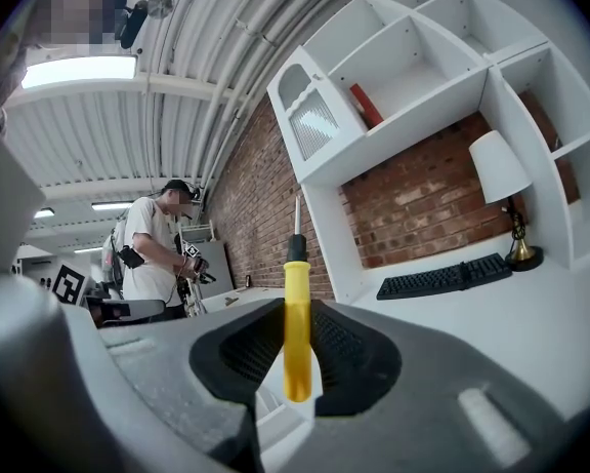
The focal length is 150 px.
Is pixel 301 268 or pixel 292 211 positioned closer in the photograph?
pixel 301 268

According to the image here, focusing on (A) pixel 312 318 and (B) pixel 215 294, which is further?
(B) pixel 215 294

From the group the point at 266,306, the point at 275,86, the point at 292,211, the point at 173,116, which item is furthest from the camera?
the point at 173,116

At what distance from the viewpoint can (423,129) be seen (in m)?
0.36

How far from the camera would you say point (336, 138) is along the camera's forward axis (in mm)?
431

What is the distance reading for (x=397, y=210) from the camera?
0.60 metres

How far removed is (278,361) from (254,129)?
1791 mm

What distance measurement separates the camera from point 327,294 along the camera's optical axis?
0.98 metres

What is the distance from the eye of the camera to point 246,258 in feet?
6.07

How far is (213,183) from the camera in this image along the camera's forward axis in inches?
101.73

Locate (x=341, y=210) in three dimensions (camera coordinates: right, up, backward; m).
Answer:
(0.222, 0.121, -0.712)

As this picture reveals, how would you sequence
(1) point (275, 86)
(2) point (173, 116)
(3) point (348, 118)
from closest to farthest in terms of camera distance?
1. (3) point (348, 118)
2. (1) point (275, 86)
3. (2) point (173, 116)

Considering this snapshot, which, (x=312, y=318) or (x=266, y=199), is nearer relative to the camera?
(x=312, y=318)

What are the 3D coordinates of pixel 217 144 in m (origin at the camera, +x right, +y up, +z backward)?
(-0.955, 1.112, -1.605)

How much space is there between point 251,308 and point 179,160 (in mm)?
3030

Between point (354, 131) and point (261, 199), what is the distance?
1143mm

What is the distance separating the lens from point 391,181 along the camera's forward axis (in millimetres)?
595

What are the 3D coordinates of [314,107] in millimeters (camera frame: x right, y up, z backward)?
(72, 481, -467)

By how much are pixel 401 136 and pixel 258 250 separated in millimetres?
1481

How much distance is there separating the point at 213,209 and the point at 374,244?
2.89 meters

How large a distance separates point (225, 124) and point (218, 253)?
69.31 inches

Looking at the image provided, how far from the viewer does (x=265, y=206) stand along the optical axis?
54.07 inches

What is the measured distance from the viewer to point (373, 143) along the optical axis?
1.344 ft
